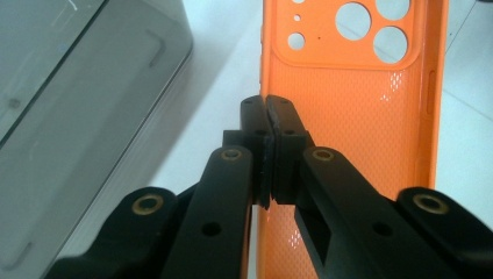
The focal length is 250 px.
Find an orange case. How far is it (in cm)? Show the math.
Position in the image: (365, 100)
Endpoints: (262, 94), (440, 99)
Apparent size = √((440 - 262)² + (99 - 94)²) = 178 px
True size ≈ 7.0 cm
Depth = focal length × true size / apparent size = 250 × 7.0 / 178 = 9.8 cm
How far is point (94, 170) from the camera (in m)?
0.175
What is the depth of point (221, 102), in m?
0.185
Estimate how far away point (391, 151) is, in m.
0.106
